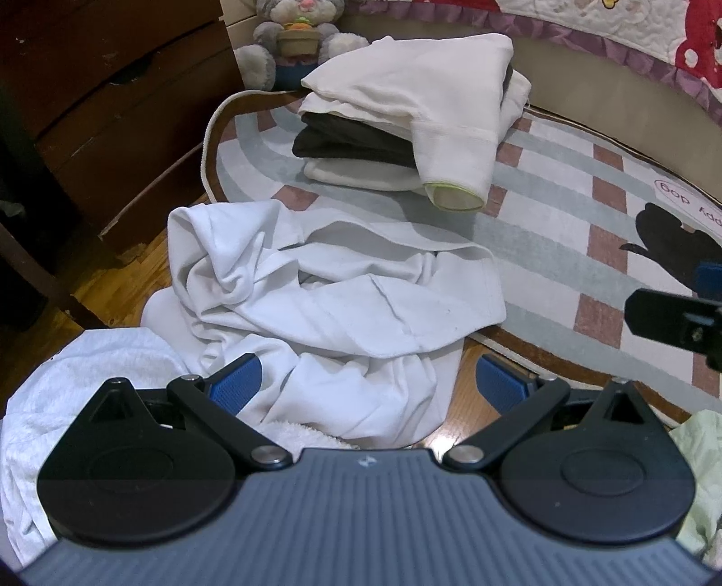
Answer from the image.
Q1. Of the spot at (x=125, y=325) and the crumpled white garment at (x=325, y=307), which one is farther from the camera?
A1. spot at (x=125, y=325)

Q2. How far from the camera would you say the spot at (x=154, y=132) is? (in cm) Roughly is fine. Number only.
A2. 40

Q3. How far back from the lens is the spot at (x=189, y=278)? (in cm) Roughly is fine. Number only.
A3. 29

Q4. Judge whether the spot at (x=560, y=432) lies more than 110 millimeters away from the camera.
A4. no

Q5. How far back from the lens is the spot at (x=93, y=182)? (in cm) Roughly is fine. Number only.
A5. 35

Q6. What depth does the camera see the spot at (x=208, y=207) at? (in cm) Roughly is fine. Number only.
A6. 29

